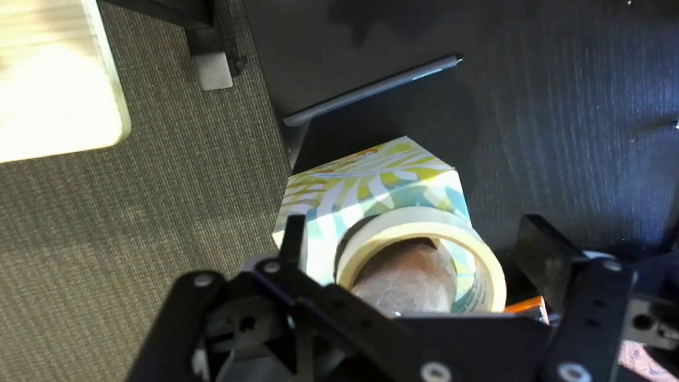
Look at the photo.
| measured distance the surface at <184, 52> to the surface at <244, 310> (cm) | 101.1 |
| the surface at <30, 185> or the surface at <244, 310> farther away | surface at <30, 185> |
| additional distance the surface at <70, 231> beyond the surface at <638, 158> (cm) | 73.8 |
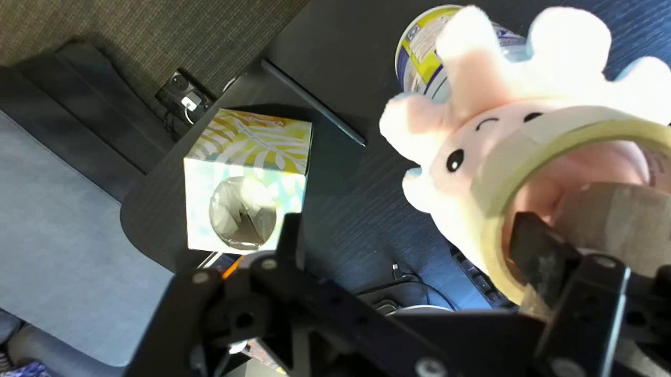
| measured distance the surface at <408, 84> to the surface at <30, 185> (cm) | 91.7 |
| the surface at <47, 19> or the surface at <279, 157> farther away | surface at <47, 19> |
